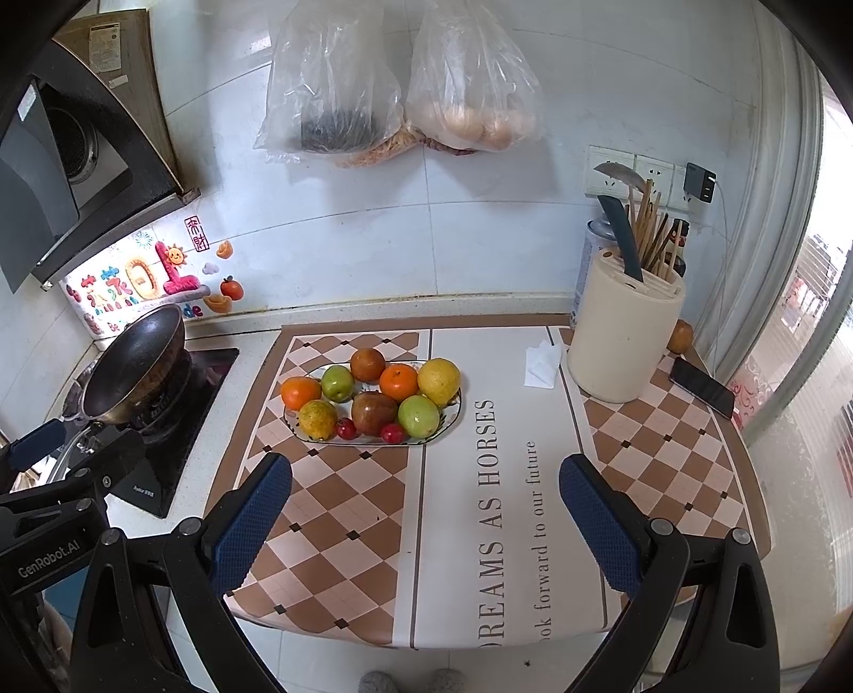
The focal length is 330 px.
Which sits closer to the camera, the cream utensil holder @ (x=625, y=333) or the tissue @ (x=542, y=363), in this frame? The cream utensil holder
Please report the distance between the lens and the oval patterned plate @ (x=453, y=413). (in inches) 18.0 in
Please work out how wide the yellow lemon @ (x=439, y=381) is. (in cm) 6.2 cm
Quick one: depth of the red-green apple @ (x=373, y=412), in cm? 42.9 cm
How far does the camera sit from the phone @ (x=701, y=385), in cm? 44.7 cm
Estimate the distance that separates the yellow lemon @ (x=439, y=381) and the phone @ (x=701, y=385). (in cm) 49.3 cm
